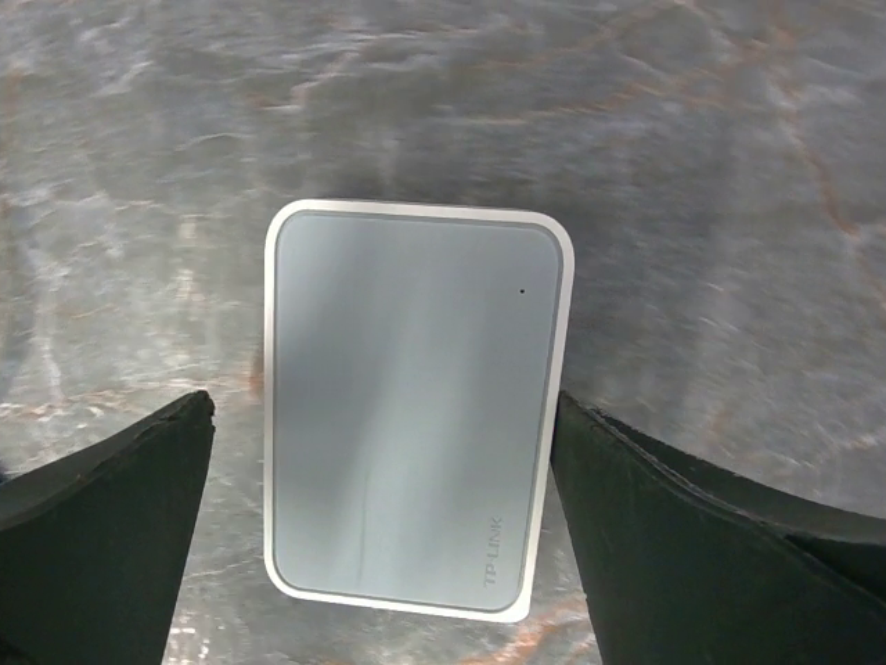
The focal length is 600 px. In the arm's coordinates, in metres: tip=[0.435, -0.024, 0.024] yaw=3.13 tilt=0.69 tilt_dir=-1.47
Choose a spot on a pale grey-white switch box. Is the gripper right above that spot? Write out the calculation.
Pale grey-white switch box: pixel (417, 291)
Going straight down, the gripper lands at: (378, 403)
Error right in the picture ≈ 0.010 m
Error up in the picture ≈ 0.028 m
Picture right, in the arm's axes = (cos(yaw), sin(yaw)) = (cos(3.13), sin(3.13)) = (-1.000, 0.012)
Picture up, in the arm's axes = (-sin(yaw), cos(yaw)) = (-0.012, -1.000)
Move = error right × picture right + error up × picture up = 0.010 × (-1.000, 0.012) + 0.028 × (-0.012, -1.000) = (-0.010, -0.028) m
New position = tip + move = (0.435, -0.024) + (-0.010, -0.028) = (0.425, -0.052) m
Length of the move = √((-0.010)² + (-0.028)²) = 0.030 m
Lined up (within 0.02 m)? 0.030 ≥ 0.02, so no
